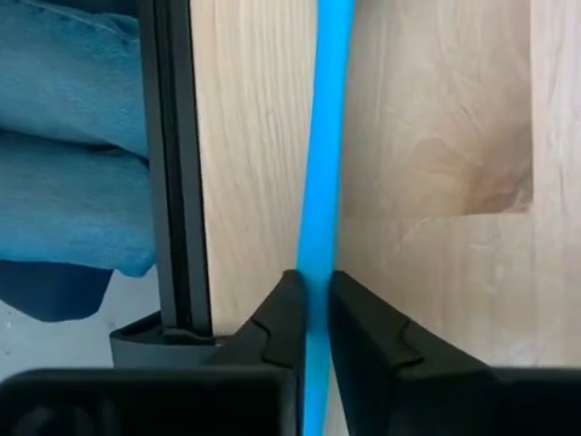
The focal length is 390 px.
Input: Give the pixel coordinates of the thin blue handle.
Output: [321, 158]
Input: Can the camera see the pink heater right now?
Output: No
